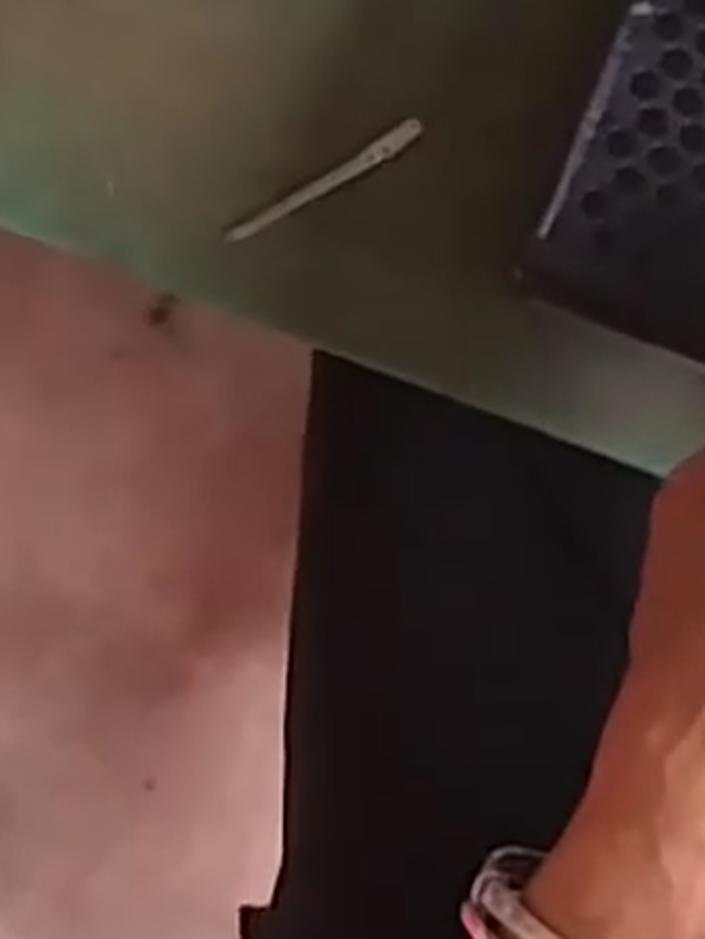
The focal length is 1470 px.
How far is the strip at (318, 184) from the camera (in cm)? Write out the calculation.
Opposite edges: (229, 243), (423, 124)
True size: about 6.9 cm
Apparent size = sqrt((423 - 229)^2 + (243 - 124)^2) = 228 px
Distance = focal length * true size / apparent size = 1470 * 6.9 / 228 = 44.5 cm
